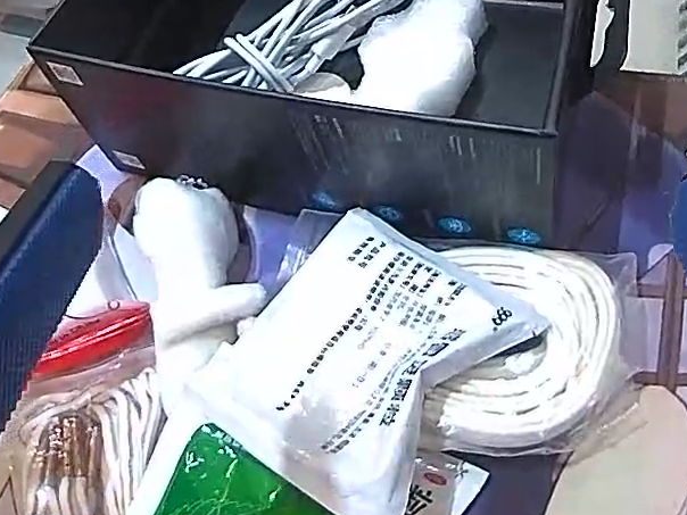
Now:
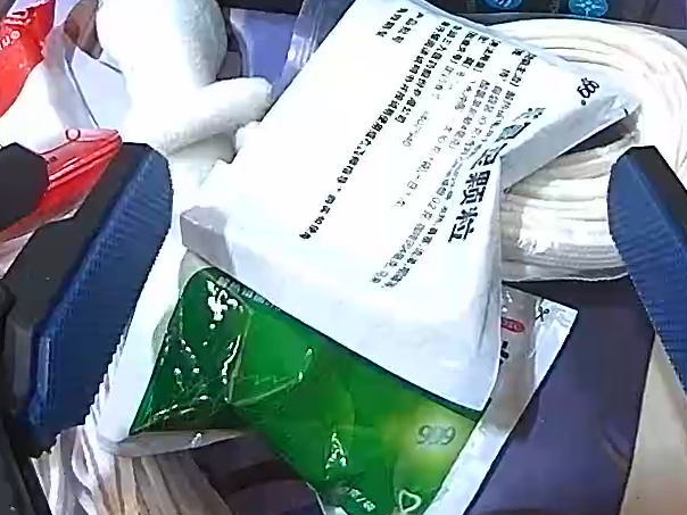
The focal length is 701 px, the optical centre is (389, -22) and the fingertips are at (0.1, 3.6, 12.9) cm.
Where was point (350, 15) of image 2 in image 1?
[332, 237]
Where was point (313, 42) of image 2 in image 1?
[302, 254]
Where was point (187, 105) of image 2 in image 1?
[201, 300]
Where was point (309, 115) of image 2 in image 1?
[291, 318]
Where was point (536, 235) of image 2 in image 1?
[451, 421]
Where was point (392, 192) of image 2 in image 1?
[345, 383]
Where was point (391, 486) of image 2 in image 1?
out of view
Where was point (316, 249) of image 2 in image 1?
[286, 419]
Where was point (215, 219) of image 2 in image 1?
[215, 390]
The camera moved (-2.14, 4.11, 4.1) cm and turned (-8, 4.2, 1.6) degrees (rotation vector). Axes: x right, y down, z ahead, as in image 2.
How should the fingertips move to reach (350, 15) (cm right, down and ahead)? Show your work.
In image 1: (332, 237)
Lens distortion: too large to triangulate
Depth ≈ 16.3 cm
Right of the camera = (x - centre x) · depth / focal length = (350 - 389) · 16.3 / 701 = -0.9 cm
Down from the camera = (y - centre y) · depth / focal length = (15 - (-22)) · 16.3 / 701 = 0.9 cm
Offset = (right, down, depth) - fingertips = (-0.9, 0.9, 16.3) - (0.1, 3.6, 12.9) = (-1.0, -2.7, 3.4) cm
Is that point where the fingertips would close? no
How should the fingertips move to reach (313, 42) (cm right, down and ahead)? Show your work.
In image 1: (302, 254)
Lens distortion: too large to triangulate
Depth ≈ 17.0 cm
Right of the camera = (x - centre x) · depth / focal length = (313 - 389) · 17.0 / 701 = -1.8 cm
Down from the camera = (y - centre y) · depth / focal length = (42 - (-22)) · 17.0 / 701 = 1.6 cm
Offset = (right, down, depth) - fingertips = (-1.8, 1.6, 17.0) - (0.1, 3.6, 12.9) = (-1.9, -2.0, 4.1) cm
Is that point where the fingertips would close? no
